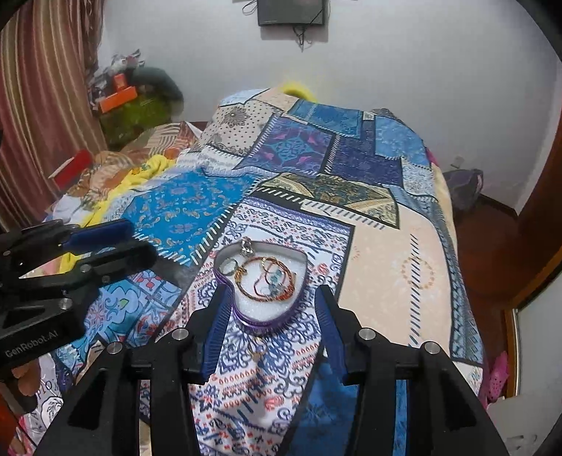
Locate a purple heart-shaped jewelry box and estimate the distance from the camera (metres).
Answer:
[260,319], 0.193 metres

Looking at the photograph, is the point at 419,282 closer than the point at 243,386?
No

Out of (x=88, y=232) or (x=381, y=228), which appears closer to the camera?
(x=88, y=232)

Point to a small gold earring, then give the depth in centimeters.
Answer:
(256, 354), 19.1 centimeters

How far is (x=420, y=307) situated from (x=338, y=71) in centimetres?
140.6

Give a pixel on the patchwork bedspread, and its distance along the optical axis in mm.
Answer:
(387, 272), 274 mm

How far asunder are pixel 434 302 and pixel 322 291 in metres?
0.231

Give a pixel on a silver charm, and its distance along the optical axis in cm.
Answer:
(246, 246), 25.4 cm

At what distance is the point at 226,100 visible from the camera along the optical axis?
2.292ft

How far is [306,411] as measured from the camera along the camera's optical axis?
0.476 ft

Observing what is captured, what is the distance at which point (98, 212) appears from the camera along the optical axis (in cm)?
43.5

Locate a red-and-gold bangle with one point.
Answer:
(267, 279)

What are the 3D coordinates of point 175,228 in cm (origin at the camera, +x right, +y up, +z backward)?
(-16.0, -0.1, -31.8)

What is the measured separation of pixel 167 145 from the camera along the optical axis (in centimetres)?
96.3

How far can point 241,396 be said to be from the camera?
0.158 m

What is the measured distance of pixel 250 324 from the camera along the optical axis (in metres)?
0.191

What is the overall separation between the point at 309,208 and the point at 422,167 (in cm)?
46.5

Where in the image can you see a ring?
(228, 265)

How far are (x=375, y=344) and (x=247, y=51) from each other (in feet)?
5.401

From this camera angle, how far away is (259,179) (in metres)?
0.416

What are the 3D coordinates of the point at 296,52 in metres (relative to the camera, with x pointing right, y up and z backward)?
(0.109, 1.097, -1.105)

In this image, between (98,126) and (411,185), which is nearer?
(411,185)

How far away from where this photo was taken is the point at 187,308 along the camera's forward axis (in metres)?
0.231
